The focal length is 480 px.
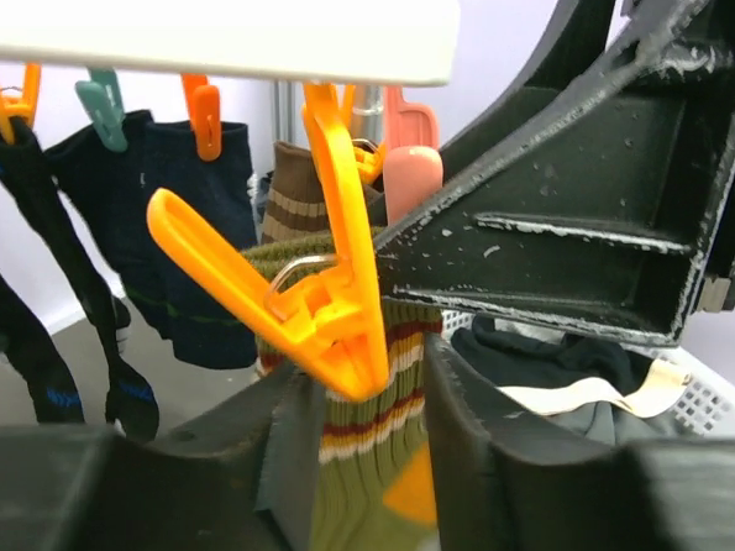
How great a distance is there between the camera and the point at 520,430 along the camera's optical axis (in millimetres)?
75

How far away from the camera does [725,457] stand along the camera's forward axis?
0.106 ft

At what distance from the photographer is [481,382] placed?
0.337 feet

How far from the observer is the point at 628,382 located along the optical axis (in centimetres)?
52.1

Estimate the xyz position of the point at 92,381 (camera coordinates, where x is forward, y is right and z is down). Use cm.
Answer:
(55.8, -32.2, 12.3)

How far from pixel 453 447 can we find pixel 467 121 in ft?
1.996

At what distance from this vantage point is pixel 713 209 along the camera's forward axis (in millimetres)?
104

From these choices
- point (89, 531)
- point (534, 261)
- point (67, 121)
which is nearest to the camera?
point (89, 531)

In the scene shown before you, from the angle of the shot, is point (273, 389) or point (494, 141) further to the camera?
point (494, 141)

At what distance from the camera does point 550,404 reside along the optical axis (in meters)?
0.477

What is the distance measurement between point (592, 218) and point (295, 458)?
89 mm

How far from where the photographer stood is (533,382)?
0.508 metres

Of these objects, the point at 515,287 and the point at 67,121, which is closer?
the point at 515,287

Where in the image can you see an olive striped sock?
(368, 462)

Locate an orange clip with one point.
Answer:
[325,295]

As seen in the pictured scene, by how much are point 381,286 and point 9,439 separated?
95mm

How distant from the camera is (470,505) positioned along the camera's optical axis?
75 millimetres

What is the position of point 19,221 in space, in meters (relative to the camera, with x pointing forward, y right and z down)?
(0.557, -0.405, -0.062)

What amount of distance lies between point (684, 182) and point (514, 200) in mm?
38
